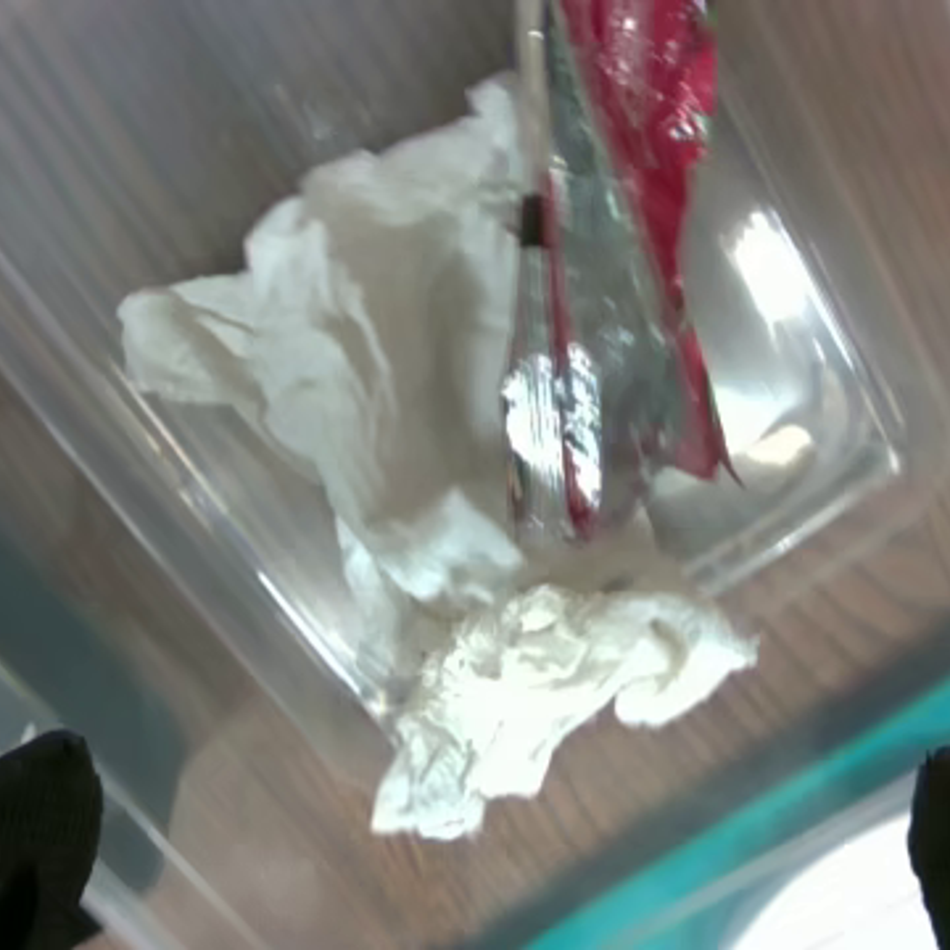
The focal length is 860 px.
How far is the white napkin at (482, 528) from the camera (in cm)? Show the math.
True size ≈ 11.6 cm
Opposite edges: (301, 195), (586, 719)
Size in pixels = √((586 − 301)² + (719 − 195)²) = 596 px
Distance = focal length × true size / size in pixels = 860 × 11.6 / 596 = 16.7 cm
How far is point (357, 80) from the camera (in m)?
0.196
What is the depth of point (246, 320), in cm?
17.0
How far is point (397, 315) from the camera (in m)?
0.162
